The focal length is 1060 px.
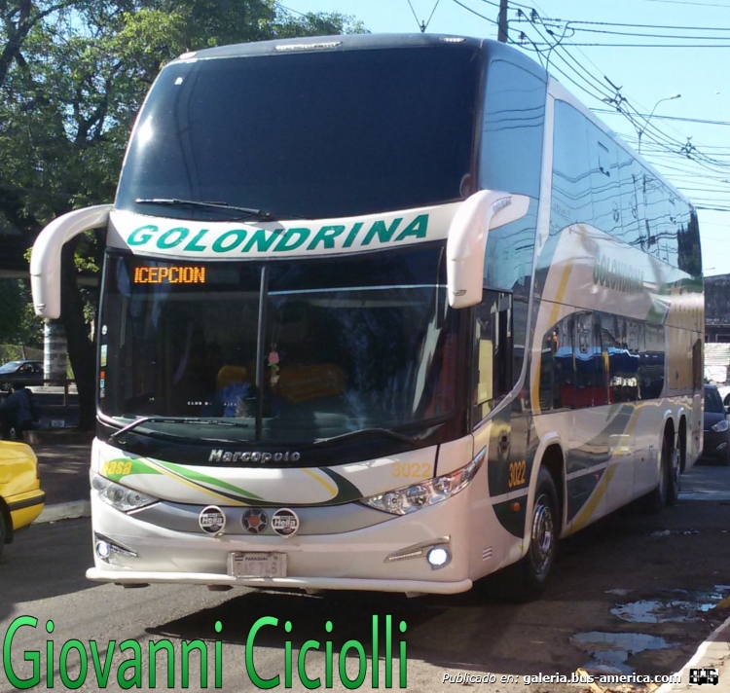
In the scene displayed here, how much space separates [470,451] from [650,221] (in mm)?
7217

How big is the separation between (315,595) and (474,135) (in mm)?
3789

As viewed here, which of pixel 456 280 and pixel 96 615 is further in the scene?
pixel 96 615

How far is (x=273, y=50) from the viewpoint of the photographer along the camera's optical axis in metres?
7.83

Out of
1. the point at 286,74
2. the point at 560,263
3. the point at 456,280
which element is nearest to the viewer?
the point at 456,280

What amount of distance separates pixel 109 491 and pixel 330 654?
1839 millimetres

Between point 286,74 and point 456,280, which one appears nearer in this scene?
point 456,280

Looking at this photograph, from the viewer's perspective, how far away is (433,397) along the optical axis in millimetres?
6730

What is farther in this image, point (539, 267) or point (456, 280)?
point (539, 267)

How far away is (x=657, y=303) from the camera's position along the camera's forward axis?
43.5 ft

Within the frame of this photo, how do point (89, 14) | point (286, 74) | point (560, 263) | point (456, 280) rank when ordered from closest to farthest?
point (456, 280) → point (286, 74) → point (560, 263) → point (89, 14)

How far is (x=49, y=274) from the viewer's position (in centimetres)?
698

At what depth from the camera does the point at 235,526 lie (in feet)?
22.1

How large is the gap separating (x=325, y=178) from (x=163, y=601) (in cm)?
355

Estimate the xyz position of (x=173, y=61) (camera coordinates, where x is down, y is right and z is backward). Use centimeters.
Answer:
(-219, -147, -816)

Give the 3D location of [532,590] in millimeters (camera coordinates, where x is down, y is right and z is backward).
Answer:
(1908, 1314, -8312)

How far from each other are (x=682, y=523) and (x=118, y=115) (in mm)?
12782

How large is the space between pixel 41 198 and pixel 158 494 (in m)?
14.3

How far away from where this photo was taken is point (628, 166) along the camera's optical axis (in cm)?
1201

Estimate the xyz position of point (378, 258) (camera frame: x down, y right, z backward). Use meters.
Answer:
(-0.57, 0.08, -6.86)

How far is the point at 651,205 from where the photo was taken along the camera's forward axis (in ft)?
43.1

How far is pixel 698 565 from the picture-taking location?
397 inches

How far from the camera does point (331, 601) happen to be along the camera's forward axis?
8266mm
